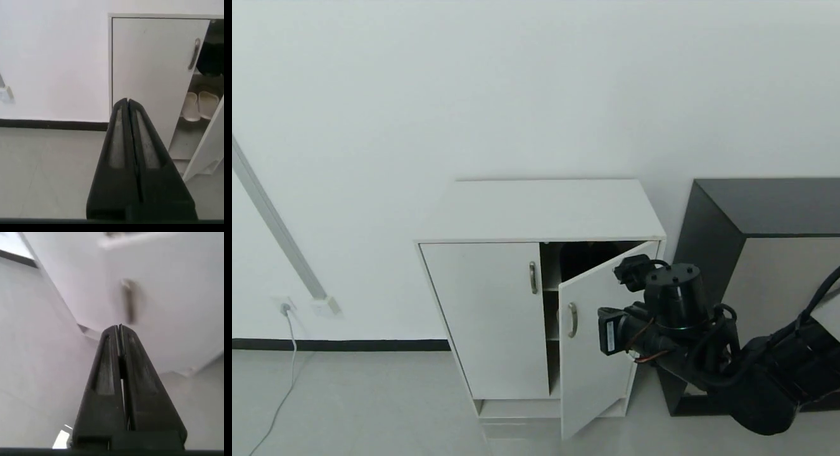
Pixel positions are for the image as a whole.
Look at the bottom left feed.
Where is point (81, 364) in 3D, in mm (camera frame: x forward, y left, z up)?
(1049, 157, -107)

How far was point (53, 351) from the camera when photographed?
43.60 inches

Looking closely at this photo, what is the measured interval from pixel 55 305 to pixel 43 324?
0.442 ft

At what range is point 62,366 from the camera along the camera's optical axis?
105.9cm

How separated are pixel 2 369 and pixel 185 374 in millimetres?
957

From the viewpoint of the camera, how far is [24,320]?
4.021ft

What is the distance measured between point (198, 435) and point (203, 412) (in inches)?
3.78

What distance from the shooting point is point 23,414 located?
3.287ft

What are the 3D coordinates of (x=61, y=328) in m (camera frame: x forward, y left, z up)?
(1.159, 0.292, 0.088)

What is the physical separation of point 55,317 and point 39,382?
15.32 inches

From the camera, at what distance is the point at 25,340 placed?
1166mm

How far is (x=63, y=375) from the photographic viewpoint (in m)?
1.039

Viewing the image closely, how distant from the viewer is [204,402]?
2.920 feet

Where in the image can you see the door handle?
(128, 300)

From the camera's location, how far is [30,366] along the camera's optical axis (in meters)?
1.088
